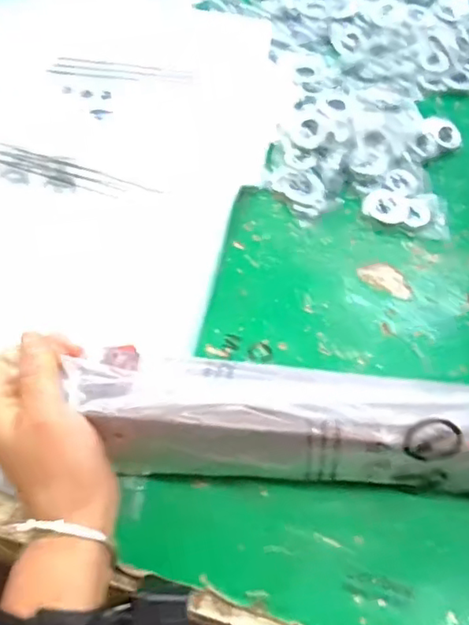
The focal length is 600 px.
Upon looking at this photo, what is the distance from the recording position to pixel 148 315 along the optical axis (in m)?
0.477

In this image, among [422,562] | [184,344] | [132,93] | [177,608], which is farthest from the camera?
[132,93]

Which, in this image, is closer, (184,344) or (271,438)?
(271,438)

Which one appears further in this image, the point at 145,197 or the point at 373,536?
the point at 145,197

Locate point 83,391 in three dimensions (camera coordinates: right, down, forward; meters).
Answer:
(-0.088, 0.045, 0.351)

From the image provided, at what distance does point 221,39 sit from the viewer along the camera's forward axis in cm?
64.9

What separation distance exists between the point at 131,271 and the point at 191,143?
0.149 m

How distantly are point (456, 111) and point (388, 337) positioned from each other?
0.967 feet

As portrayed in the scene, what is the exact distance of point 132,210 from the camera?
1.703 feet

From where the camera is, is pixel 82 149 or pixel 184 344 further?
pixel 82 149

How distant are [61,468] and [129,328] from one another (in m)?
0.158

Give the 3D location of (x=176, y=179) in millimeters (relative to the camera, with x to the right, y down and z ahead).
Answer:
(-53, -122, 534)

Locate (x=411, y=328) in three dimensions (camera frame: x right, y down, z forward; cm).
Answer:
(14.0, 1.2, 47.3)

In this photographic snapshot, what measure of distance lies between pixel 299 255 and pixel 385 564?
0.800 ft

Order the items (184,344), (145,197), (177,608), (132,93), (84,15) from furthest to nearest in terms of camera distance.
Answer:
(84,15)
(132,93)
(145,197)
(184,344)
(177,608)

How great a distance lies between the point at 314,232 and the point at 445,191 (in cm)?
13.7

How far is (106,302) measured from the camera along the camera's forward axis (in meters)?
0.481

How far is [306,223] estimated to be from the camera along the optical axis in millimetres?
525

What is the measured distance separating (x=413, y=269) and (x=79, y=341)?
28.1 cm

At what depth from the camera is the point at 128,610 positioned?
0.336 metres

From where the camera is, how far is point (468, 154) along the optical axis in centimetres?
57.6

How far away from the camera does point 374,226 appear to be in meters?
0.523

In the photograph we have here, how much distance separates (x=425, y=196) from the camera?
53.0 cm
